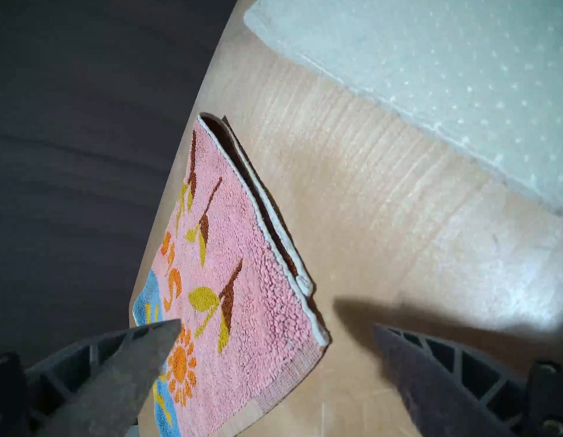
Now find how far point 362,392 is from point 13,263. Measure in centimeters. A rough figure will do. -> 152
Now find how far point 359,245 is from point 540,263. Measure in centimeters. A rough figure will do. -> 8
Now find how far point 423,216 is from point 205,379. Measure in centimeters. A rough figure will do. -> 24
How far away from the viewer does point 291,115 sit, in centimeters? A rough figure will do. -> 22
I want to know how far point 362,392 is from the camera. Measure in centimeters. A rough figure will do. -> 13
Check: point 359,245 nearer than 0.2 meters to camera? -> Yes
